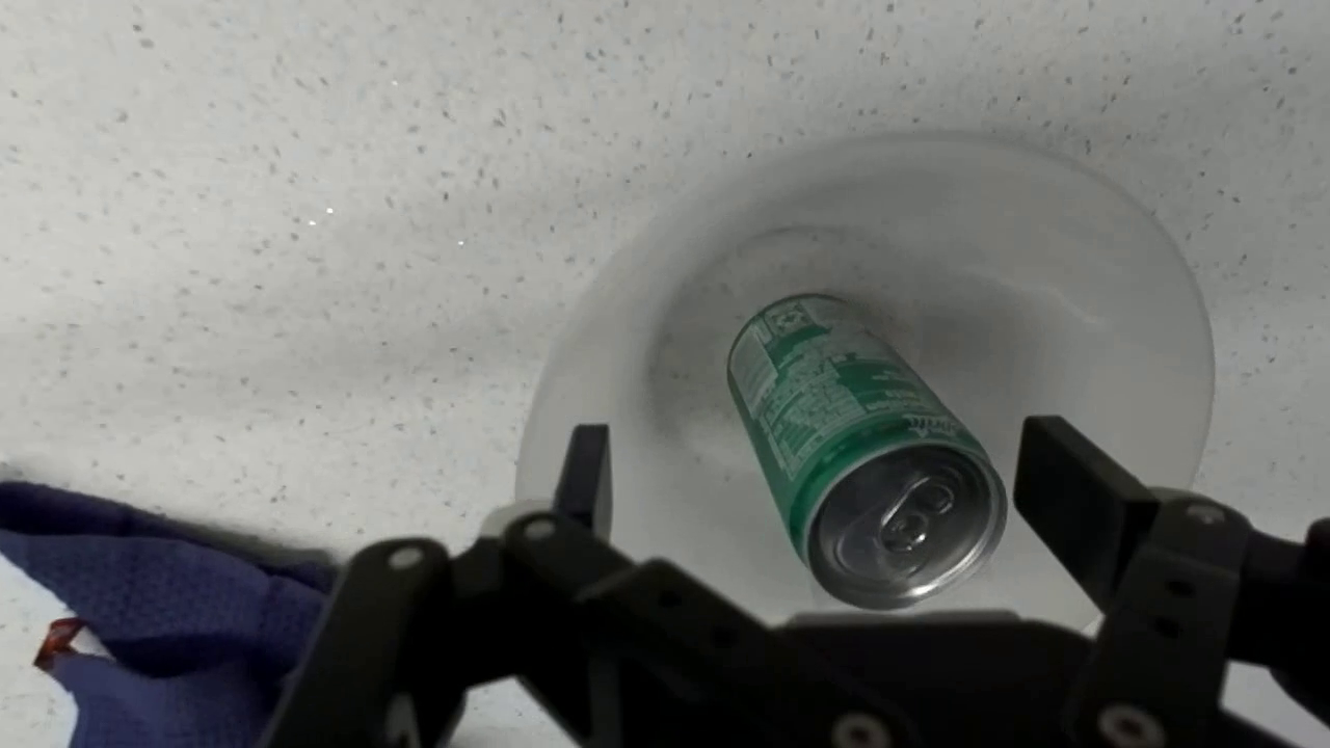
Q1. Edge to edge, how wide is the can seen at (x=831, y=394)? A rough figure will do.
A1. 53 mm

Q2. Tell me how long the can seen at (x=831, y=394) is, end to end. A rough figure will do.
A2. 107 mm

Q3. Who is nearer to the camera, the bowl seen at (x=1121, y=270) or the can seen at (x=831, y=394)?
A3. The can

